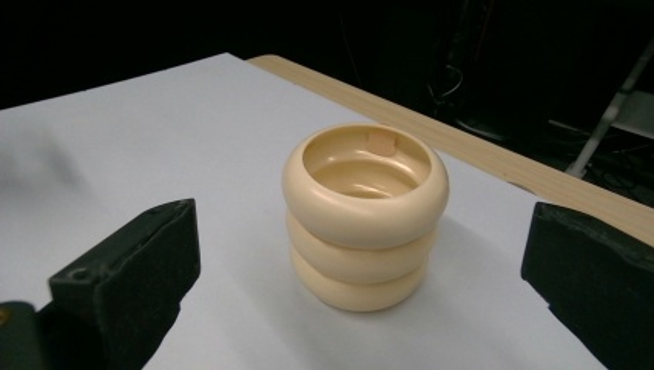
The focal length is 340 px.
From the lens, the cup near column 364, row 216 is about 18 cm away.
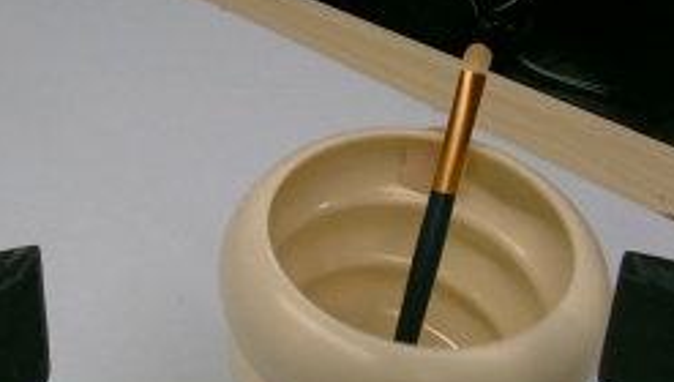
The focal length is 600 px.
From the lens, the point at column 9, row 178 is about 31 cm away.
